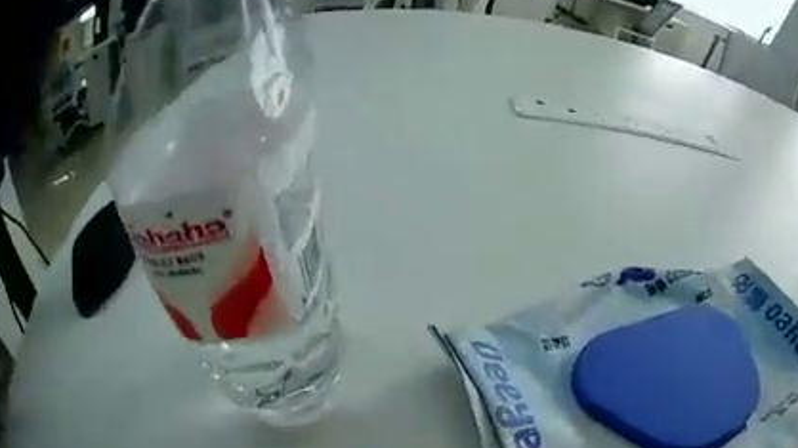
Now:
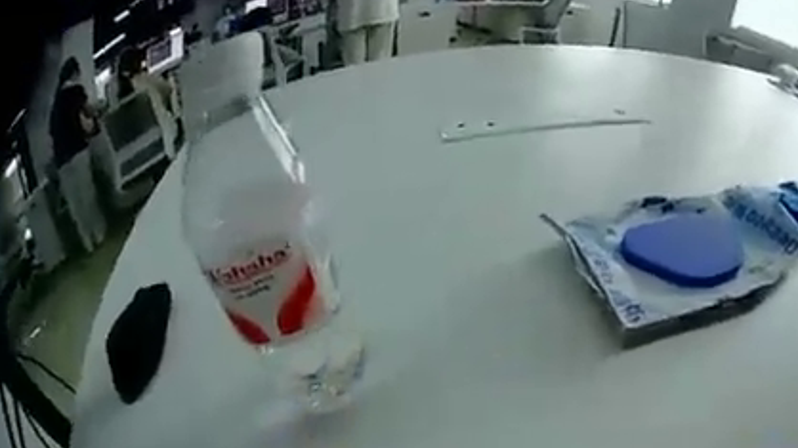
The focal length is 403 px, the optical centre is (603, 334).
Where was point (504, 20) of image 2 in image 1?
[603, 15]
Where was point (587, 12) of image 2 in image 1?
[686, 30]
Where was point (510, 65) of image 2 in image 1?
[601, 56]
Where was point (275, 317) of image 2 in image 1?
[209, 314]
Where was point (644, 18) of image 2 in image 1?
[741, 51]
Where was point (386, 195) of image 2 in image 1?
[431, 157]
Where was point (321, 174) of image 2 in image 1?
[367, 111]
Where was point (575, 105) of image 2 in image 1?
[665, 118]
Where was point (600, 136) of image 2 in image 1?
[686, 160]
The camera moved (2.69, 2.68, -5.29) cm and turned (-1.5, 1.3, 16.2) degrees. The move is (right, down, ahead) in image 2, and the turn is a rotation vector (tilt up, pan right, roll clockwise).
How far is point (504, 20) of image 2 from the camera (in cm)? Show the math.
In image 1: (603, 15)
Lens distortion: too large to triangulate
Estimated depth ≈ 258.2 cm
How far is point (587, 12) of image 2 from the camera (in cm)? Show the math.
In image 1: (686, 30)
Lens distortion: too large to triangulate
Estimated depth ≈ 269.7 cm
